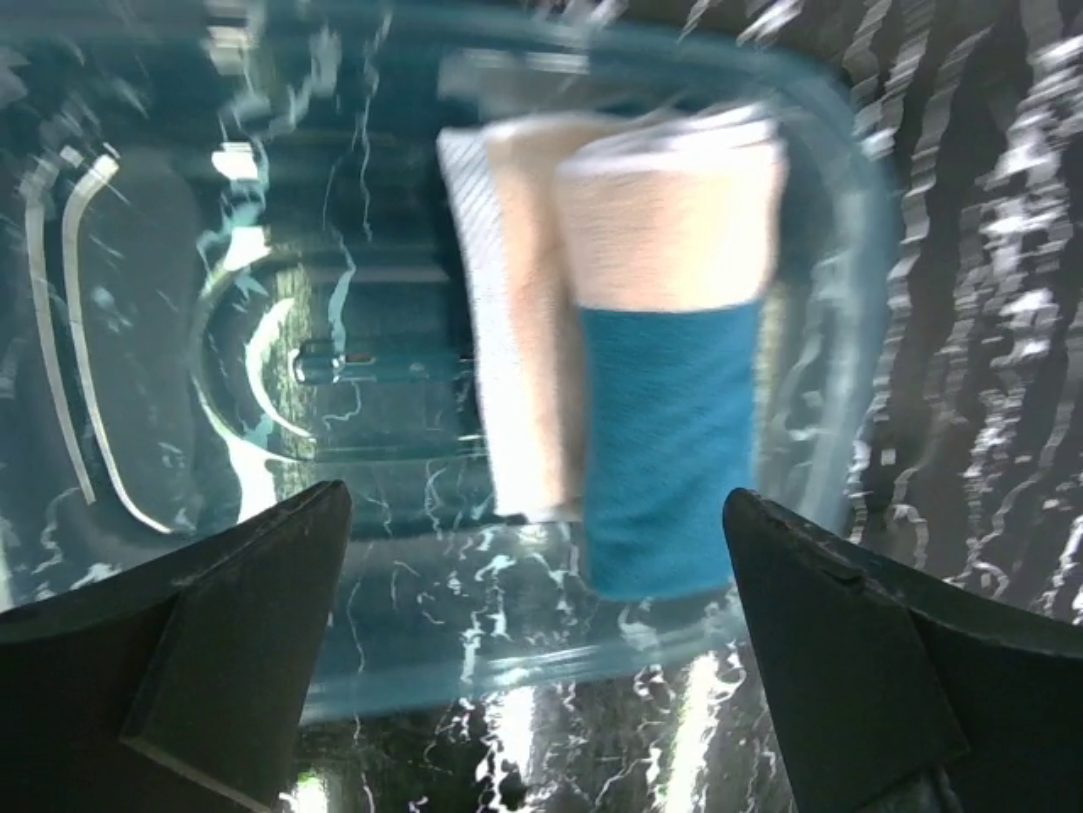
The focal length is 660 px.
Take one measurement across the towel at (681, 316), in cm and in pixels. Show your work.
True size ~ 19.1 cm
Endpoints: (665, 123), (704, 589)
Apparent size = sqrt((704 - 665)**2 + (589 - 123)**2) = 468 px
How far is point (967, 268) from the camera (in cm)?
35.8
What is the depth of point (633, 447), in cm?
26.0
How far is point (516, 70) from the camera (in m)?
0.277
